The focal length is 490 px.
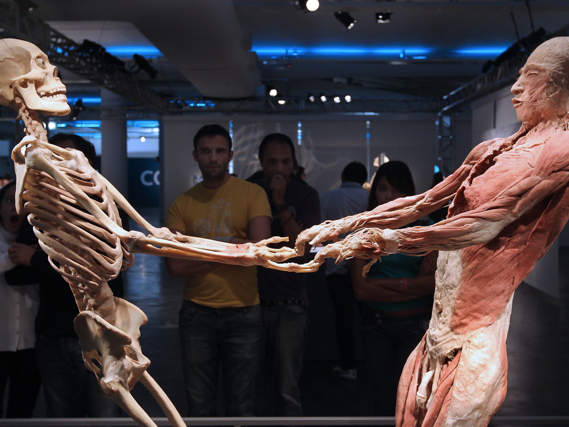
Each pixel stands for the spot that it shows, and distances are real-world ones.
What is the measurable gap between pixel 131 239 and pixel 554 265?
23.4ft

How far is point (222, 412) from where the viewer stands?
159 inches

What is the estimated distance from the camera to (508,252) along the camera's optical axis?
59.8 inches

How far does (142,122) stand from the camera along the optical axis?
20.9m

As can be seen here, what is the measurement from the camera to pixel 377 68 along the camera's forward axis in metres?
12.0

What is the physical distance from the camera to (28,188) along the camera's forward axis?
155 centimetres

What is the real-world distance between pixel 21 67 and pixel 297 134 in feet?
36.1

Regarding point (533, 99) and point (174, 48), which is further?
point (174, 48)

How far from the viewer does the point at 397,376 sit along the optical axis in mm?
2908

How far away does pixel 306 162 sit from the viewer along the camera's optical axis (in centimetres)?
1250

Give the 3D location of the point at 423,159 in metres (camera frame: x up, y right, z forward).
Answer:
(1.39, 3.57, 12.51)

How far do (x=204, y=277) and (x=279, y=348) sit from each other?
0.66 metres

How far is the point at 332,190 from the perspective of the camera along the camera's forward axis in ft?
15.2

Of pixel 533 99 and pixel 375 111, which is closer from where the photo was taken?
pixel 533 99

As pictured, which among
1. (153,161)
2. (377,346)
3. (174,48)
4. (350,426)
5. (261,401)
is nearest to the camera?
(350,426)

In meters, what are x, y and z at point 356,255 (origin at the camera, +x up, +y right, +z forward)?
(-0.11, 0.19, 1.28)

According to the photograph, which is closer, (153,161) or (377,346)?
(377,346)

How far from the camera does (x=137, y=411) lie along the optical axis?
1.64 meters

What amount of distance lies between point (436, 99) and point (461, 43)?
345 centimetres

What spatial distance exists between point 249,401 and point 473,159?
188 cm

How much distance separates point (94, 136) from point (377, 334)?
2413 centimetres

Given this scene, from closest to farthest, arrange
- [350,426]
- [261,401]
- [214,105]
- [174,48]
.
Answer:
[350,426] → [261,401] → [174,48] → [214,105]

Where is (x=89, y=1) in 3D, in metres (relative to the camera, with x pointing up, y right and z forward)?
(2.39, -2.21, 5.55)
